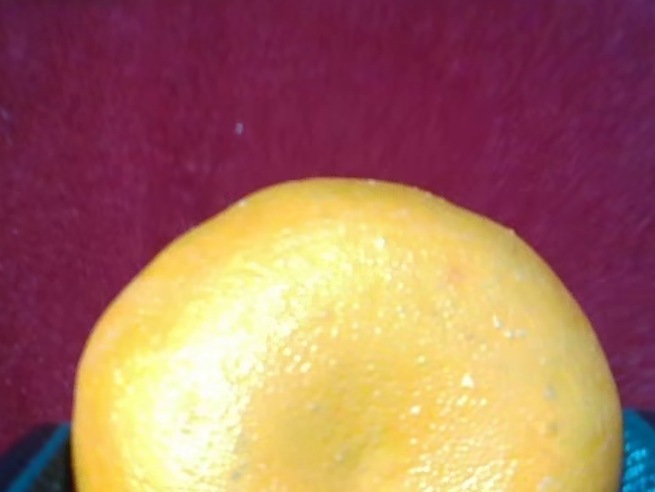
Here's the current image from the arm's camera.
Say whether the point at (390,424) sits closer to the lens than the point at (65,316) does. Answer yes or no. yes
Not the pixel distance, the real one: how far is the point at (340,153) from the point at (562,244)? 5.0 centimeters
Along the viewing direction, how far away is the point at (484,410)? 9.4 centimeters
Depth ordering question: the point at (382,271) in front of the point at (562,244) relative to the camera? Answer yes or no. yes
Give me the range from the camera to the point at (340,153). 18.0 centimeters
